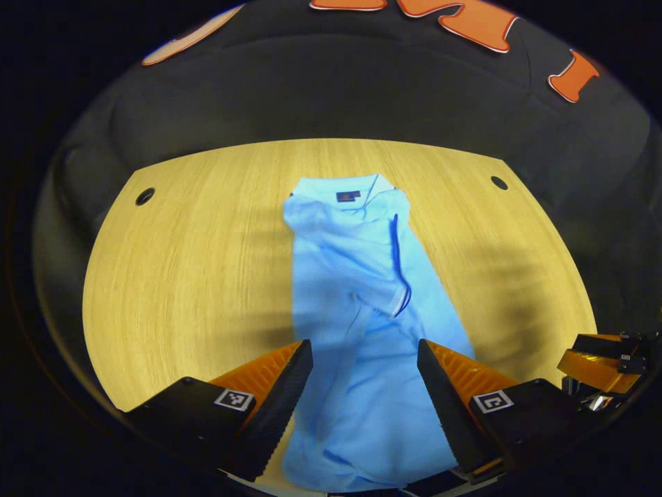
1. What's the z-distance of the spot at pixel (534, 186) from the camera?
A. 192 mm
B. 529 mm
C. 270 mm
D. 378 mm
B
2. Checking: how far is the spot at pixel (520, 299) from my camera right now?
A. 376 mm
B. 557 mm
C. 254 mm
C
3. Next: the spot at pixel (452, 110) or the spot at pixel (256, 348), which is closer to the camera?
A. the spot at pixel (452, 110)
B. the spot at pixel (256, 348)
B
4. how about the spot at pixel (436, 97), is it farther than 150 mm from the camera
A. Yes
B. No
A
